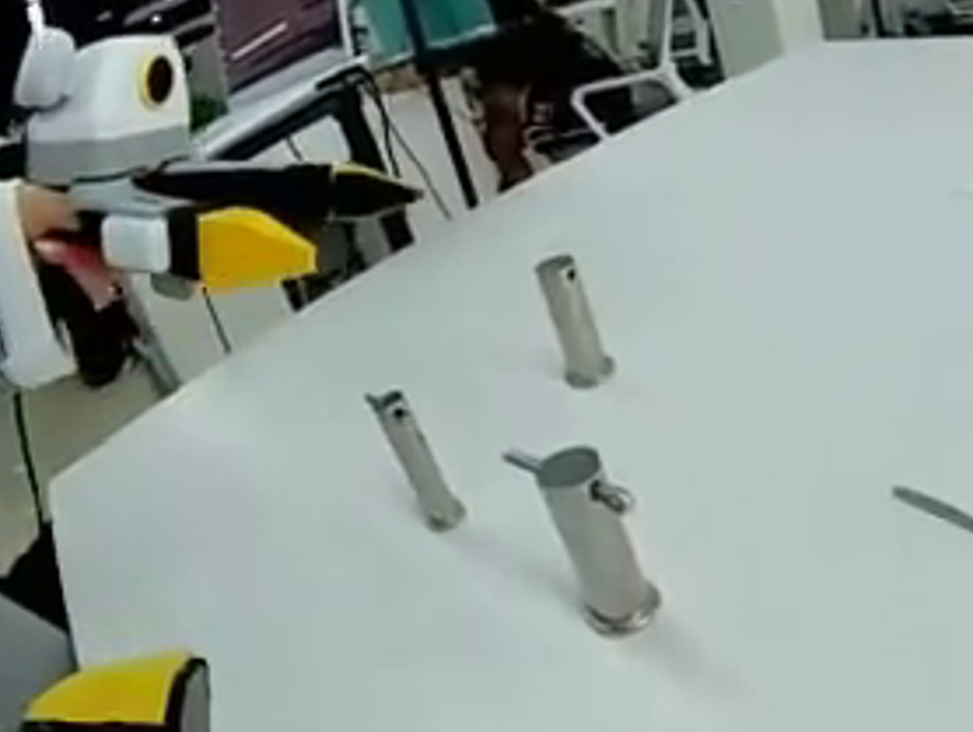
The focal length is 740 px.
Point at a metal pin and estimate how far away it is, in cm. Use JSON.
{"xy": [561, 285], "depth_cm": 34.6}
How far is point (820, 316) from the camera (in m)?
0.364
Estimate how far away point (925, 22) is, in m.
3.509
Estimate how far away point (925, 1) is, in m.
3.427
